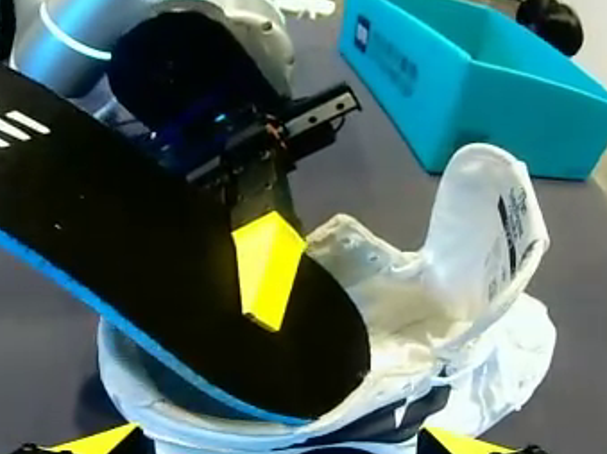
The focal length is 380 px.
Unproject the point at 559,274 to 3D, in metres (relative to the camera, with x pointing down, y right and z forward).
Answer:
(0.036, 0.265, 0.324)

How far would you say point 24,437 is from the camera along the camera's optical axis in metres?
0.18

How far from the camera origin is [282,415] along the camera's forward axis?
0.11 m

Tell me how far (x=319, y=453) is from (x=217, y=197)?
163 millimetres

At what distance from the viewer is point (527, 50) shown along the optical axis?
1.713 feet

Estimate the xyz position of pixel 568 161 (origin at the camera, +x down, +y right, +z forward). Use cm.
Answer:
(-10.6, 35.7, 41.7)

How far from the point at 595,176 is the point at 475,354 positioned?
52.9 centimetres

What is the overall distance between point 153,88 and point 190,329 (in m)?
0.13

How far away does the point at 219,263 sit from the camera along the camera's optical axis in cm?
12.6

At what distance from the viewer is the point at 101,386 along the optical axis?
0.706ft

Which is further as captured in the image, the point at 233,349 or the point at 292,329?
the point at 292,329

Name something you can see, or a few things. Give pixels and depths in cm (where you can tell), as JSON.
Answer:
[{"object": "insole", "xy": [77, 204], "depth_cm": 8.6}, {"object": "shoe", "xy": [437, 338]}]

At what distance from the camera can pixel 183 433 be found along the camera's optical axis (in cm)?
13.9

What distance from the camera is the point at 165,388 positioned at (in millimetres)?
135

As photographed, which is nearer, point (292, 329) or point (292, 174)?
point (292, 329)

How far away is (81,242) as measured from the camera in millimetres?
82

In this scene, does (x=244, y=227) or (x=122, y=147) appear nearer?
(x=122, y=147)

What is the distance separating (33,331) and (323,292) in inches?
9.43
